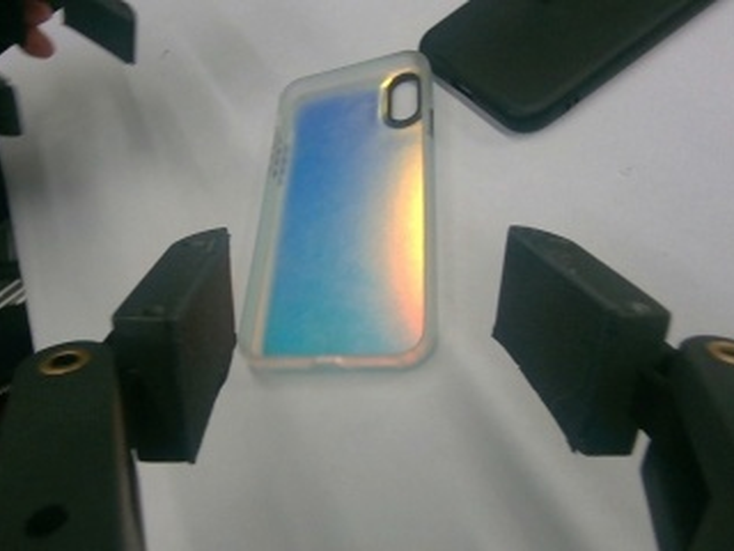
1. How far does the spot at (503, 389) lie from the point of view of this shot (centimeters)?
Roughly 16 centimeters.
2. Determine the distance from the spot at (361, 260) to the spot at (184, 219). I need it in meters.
About 0.10 meters.
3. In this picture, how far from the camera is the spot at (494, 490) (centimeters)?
That's 15 centimeters.
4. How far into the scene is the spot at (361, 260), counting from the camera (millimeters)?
199 millimeters, roughly.
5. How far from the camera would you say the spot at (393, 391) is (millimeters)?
Looks like 171 millimeters.
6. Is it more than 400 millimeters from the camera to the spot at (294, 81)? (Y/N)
N
